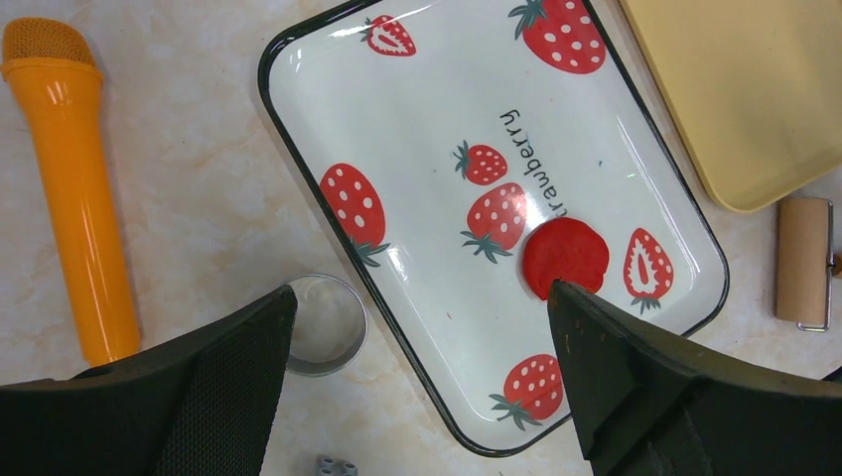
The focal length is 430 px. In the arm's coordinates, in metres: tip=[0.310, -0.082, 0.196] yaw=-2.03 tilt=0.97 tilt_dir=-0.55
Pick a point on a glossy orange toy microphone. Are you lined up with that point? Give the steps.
Glossy orange toy microphone: pixel (51, 74)
Going straight down, the gripper lands at: (397, 286)
Gap right in the image ≈ -0.212 m
Gap up in the image ≈ 0.128 m
Image right, in the arm's axes = (cos(yaw), sin(yaw)) = (cos(-2.03), sin(-2.03)) = (-0.443, -0.896)
Image up, in the arm's axes = (-sin(yaw), cos(yaw)) = (0.896, -0.443)
Move = gap right × image right + gap up × image up = -0.212 × (-0.443, -0.896) + 0.128 × (0.896, -0.443) = (0.209, 0.133) m
Target = tip + move = (0.310, -0.082) + (0.209, 0.133) = (0.519, 0.051) m
Length of the move = √(0.209² + 0.133²) = 0.248 m
Lined up (within 0.02 m)? 0.248 ≥ 0.02, so no
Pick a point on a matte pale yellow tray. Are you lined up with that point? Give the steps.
Matte pale yellow tray: pixel (744, 55)
Going straight down, the gripper lands at: (397, 286)
Gap right in the image ≈ 0.312 m
Gap up in the image ≈ 0.207 m
Image right, in the arm's axes = (cos(yaw), sin(yaw)) = (cos(-2.03), sin(-2.03)) = (-0.443, -0.896)
Image up, in the arm's axes = (-sin(yaw), cos(yaw)) = (0.896, -0.443)
Move = gap right × image right + gap up × image up = 0.312 × (-0.443, -0.896) + 0.207 × (0.896, -0.443) = (0.047, -0.371) m
Target = tip + move = (0.310, -0.082) + (0.047, -0.371) = (0.357, -0.453) m
Length of the move = √(0.047² + (-0.371)²) = 0.374 m
Lined up (within 0.02 m)? 0.374 ≥ 0.02, so no
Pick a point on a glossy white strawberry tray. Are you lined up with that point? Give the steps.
Glossy white strawberry tray: pixel (457, 113)
Going straight down, the gripper lands at: (397, 286)
Gap right in the image ≈ 0.046 m
Gap up in the image ≈ 0.135 m
Image right, in the arm's axes = (cos(yaw), sin(yaw)) = (cos(-2.03), sin(-2.03)) = (-0.443, -0.896)
Image up, in the arm's axes = (-sin(yaw), cos(yaw)) = (0.896, -0.443)
Move = gap right × image right + gap up × image up = 0.046 × (-0.443, -0.896) + 0.135 × (0.896, -0.443) = (0.101, -0.101) m
Target = tip + move = (0.310, -0.082) + (0.101, -0.101) = (0.411, -0.183) m
Length of the move = √(0.101² + (-0.101)²) = 0.143 m
Lined up (within 0.02 m)? 0.143 ≥ 0.02, so no
